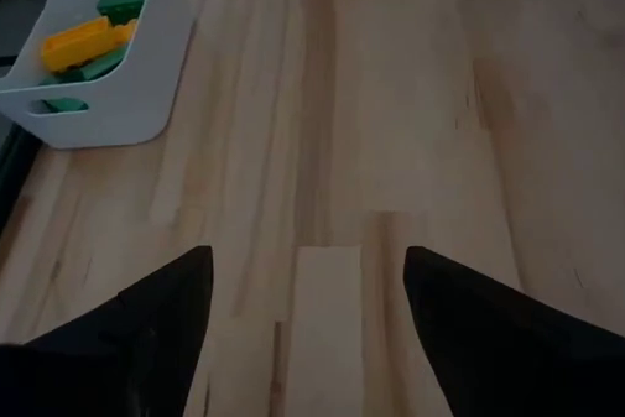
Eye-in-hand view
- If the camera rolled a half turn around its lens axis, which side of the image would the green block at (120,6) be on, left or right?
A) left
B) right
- B
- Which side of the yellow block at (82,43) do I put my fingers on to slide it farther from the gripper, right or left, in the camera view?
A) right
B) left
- A
